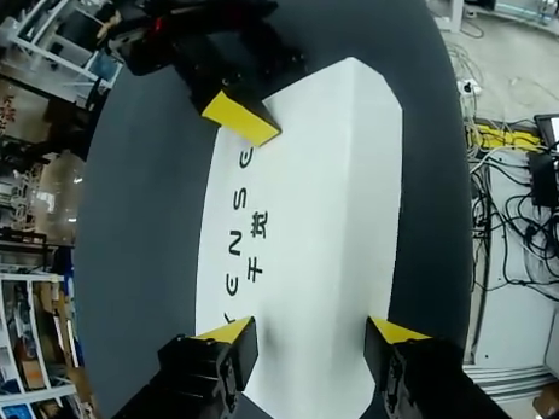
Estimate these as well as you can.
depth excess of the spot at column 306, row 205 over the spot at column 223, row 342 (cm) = 3.4
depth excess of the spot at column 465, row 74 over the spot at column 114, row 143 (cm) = 38.3
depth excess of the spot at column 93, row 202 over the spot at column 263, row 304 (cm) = 29.6
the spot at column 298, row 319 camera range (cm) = 11.4
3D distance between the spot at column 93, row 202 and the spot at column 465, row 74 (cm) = 140.5
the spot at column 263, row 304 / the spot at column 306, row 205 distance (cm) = 5.9
